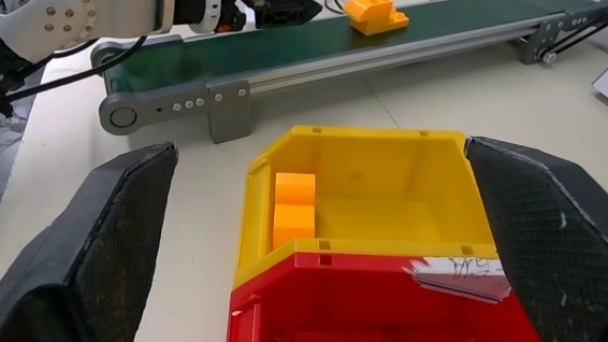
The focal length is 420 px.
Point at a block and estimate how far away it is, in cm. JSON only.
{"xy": [293, 219], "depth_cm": 30.6}
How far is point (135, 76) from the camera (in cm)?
39.4
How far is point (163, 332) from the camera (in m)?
0.28
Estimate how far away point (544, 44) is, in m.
0.59
